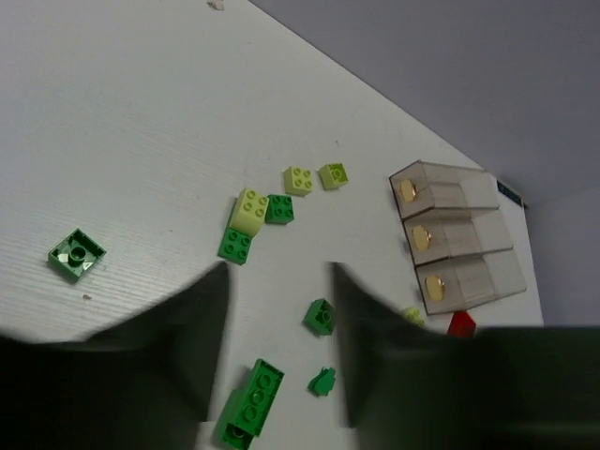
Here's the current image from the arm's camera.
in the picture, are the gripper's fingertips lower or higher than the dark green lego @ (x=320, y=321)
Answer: higher
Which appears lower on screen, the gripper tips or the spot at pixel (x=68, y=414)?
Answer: the spot at pixel (x=68, y=414)
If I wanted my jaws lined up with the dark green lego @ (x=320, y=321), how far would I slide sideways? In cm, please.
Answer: right 3.7
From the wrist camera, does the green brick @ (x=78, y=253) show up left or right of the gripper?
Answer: left
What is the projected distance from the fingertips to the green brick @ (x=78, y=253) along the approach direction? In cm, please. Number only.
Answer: 10.3
